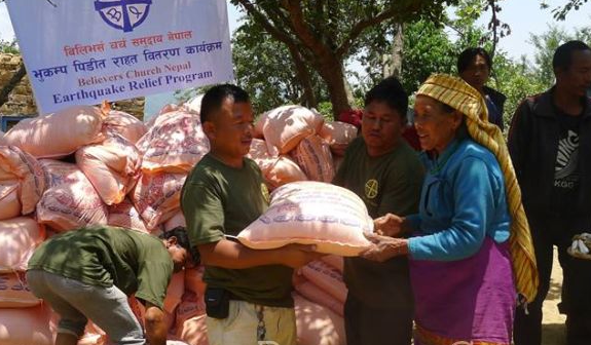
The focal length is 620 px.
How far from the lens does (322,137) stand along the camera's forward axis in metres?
3.97

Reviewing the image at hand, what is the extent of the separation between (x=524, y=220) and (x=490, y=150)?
29 cm

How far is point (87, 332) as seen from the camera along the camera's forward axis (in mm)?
3513

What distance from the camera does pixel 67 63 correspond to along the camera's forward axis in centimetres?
398

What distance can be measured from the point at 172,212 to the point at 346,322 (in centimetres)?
144

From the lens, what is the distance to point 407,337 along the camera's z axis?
2662 millimetres

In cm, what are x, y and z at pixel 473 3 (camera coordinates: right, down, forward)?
(174, -166, 610)

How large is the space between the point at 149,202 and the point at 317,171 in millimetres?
1033

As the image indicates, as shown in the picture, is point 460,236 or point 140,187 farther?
point 140,187

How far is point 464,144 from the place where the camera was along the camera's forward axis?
218 centimetres

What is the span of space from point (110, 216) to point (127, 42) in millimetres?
1178

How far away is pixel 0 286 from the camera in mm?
3314

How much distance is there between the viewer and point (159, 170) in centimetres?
380

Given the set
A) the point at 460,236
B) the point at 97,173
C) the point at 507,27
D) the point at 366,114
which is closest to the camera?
the point at 460,236

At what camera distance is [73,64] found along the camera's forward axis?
3.98 meters

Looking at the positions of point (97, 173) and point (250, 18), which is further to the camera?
point (250, 18)

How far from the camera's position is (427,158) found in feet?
9.37

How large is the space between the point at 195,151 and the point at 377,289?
1.67 meters

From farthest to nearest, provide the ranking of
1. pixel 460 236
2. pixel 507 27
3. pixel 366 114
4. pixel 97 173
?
pixel 507 27 > pixel 97 173 > pixel 366 114 > pixel 460 236

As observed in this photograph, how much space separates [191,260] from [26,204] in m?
0.98

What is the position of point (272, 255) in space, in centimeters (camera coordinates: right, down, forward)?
(-8, 30, 228)

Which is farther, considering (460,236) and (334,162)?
(334,162)

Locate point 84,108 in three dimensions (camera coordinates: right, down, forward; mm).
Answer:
(-1271, -387, 3759)
